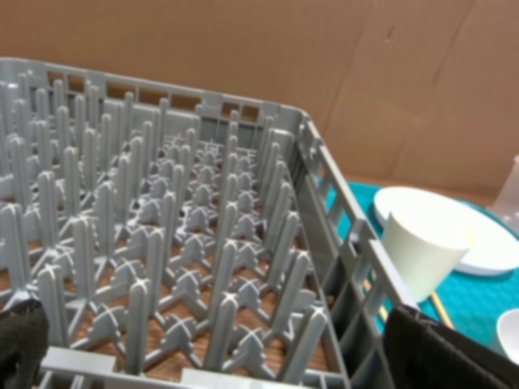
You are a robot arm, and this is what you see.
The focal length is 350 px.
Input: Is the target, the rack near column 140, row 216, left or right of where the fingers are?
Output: Left.
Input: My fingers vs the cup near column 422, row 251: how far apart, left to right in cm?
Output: Right: 18.2 centimeters.
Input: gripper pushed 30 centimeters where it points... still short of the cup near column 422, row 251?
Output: No.
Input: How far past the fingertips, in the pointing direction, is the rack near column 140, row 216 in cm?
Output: 27.1 centimeters.
